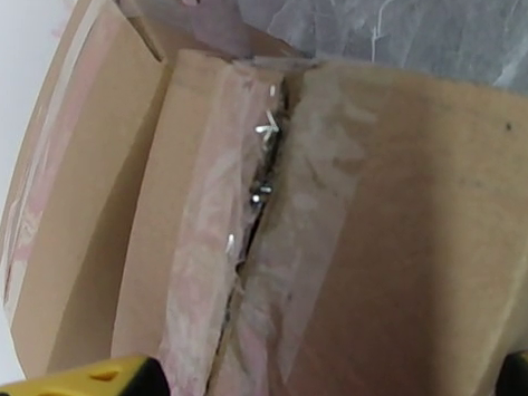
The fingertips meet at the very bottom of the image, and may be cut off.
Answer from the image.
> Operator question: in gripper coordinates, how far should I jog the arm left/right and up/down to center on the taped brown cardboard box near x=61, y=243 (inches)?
Left by 5.2 in, down by 1.7 in
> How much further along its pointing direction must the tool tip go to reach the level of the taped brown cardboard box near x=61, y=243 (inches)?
Approximately 3.6 in
